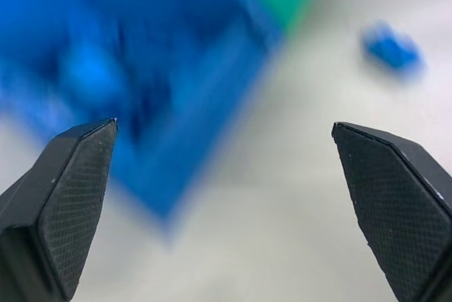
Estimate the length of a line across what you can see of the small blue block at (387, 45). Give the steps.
Physical span ≈ 4.0 cm
Edges: (365, 31), (420, 65)
Span in the image = √((420 − 365)² + (65 − 31)²) = 65 px
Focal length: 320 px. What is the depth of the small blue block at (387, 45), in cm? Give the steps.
Depth = focal length × physical span ÷ span in the image = 320 × 4.0 ÷ 65 = 19.7 cm
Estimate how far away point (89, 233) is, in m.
0.078
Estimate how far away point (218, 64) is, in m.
0.147
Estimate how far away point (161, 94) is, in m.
0.178
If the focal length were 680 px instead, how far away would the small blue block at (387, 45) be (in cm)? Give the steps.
Depth = focal length × physical span ÷ span in the image = 680 × 4.0 ÷ 65 = 41.8 cm
